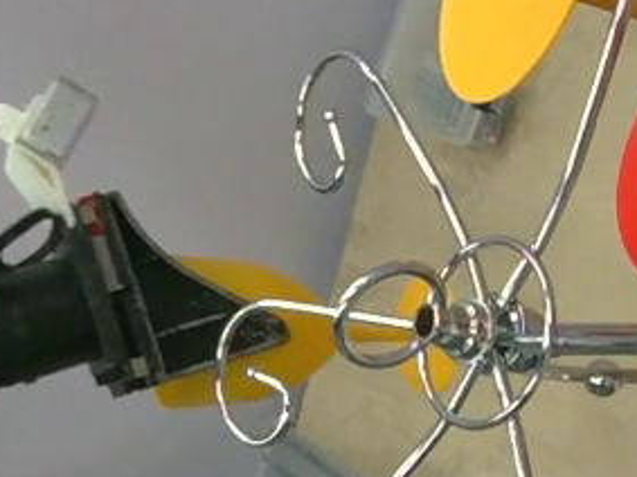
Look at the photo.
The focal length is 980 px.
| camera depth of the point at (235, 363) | 0.515 metres. |
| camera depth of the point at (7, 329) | 0.449 metres. |
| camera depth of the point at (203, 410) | 0.930 metres. |
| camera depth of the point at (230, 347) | 0.505 metres. |
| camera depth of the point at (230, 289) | 0.524 metres. |
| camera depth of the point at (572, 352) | 0.286 metres. |
